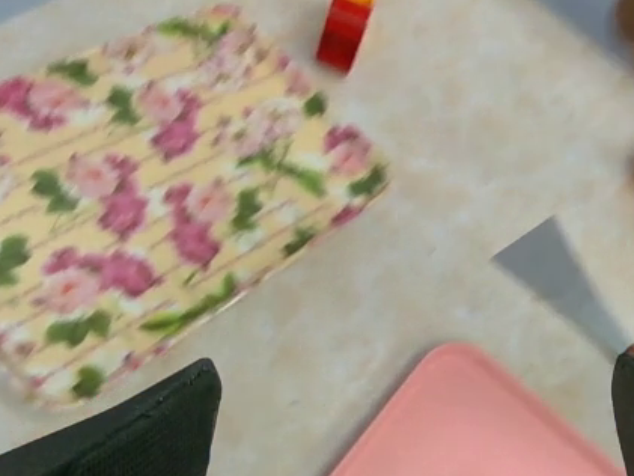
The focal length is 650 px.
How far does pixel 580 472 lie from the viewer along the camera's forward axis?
431mm

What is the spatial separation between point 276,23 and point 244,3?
0.104ft

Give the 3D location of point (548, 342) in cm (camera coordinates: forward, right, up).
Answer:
(48.3, 18.1, -8.1)

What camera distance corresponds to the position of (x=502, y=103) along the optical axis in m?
0.606

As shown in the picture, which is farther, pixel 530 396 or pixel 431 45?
pixel 431 45

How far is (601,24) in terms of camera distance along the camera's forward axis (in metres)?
0.741

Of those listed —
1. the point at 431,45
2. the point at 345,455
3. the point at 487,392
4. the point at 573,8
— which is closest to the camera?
the point at 345,455

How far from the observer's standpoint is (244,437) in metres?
0.404

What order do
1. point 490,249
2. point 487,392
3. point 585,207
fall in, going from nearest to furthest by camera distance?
point 487,392, point 490,249, point 585,207

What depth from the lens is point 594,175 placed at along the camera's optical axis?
0.587m

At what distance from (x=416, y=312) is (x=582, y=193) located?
21.7 centimetres

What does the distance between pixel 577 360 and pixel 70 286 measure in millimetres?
363

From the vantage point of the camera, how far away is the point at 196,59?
54.4 cm

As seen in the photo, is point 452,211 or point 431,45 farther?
point 431,45

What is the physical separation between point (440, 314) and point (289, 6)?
1.022 ft

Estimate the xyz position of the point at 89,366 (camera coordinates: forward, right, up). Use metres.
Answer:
(0.405, -0.133, -0.077)

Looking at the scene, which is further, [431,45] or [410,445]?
[431,45]

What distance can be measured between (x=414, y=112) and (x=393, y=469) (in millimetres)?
310

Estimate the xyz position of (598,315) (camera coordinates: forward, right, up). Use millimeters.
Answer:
(507, 232, -63)

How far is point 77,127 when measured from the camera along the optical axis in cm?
48.7

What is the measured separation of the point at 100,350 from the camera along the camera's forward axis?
0.412 meters

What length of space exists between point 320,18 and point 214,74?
12.5 centimetres

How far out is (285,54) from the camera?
0.572 metres
